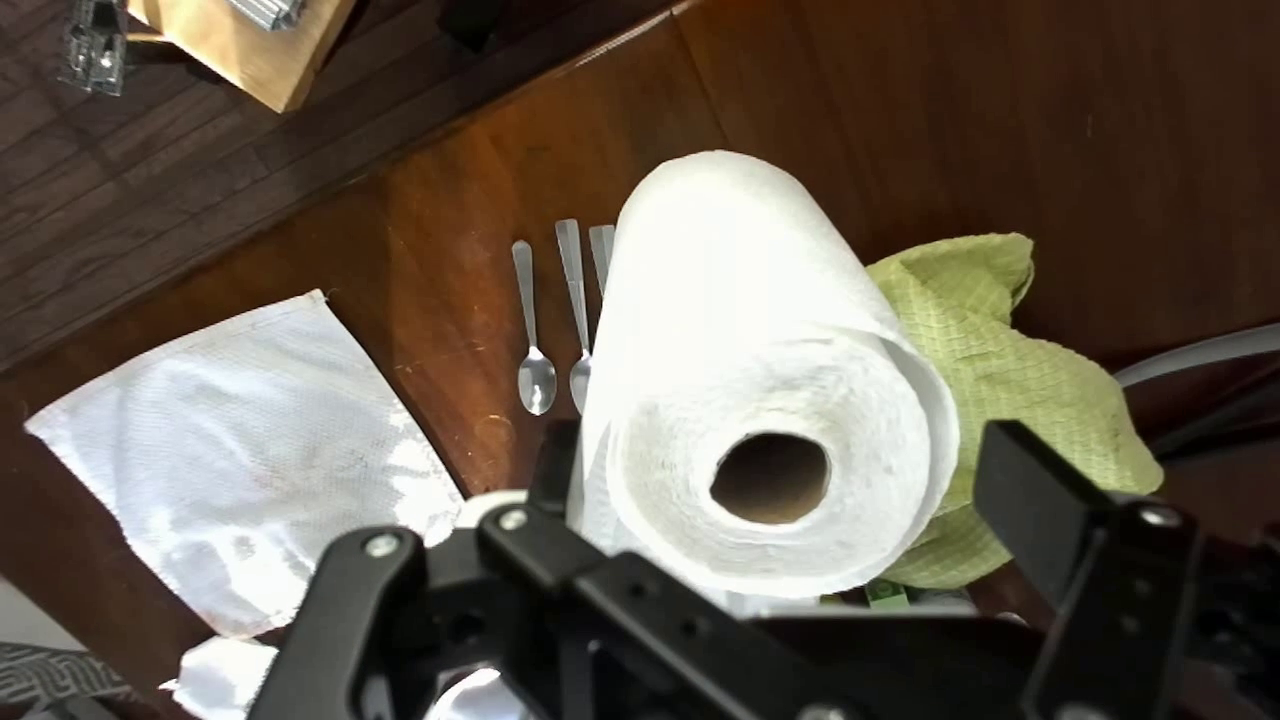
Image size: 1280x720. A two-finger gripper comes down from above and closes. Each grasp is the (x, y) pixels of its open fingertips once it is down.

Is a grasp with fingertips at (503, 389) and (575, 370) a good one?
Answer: Yes

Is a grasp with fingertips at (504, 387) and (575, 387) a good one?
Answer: Yes

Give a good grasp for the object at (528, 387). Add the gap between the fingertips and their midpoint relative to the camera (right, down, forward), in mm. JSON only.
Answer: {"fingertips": [[508, 383], [571, 374]], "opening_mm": 50, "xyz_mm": [-83, 11, 565]}

